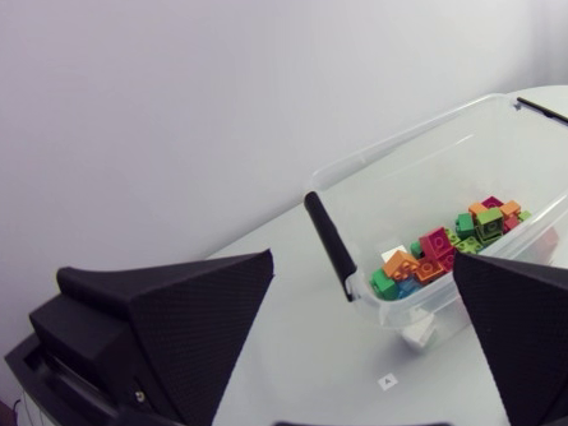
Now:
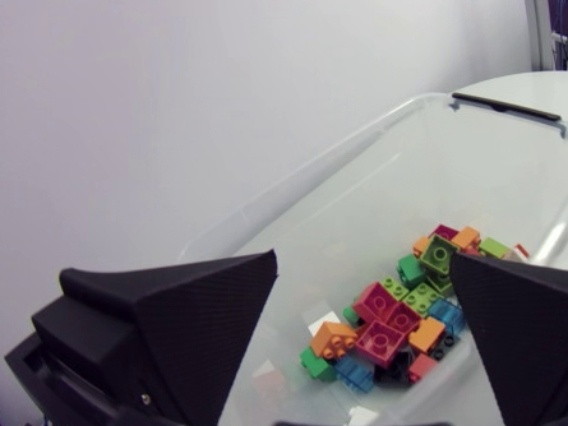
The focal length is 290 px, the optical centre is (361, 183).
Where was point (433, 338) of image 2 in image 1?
hidden
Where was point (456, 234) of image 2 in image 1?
[502, 204]
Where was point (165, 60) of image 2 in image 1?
[281, 27]
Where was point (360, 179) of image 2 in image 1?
[442, 147]
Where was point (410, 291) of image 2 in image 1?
[461, 240]
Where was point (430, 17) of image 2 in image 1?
[504, 21]
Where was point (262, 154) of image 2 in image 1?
[351, 118]
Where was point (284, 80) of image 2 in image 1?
[377, 60]
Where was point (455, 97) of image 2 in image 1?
[518, 100]
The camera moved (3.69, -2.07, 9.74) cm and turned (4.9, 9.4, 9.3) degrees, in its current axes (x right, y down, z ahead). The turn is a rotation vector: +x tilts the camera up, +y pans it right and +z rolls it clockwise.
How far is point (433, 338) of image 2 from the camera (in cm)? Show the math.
Same point in image 1: hidden, so can't triangulate
Depth by eye ≈ 22.1 cm
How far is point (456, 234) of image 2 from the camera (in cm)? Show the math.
Same point in image 1: (502, 204)
Lens distortion: too large to triangulate
Depth by eye ≈ 31.8 cm
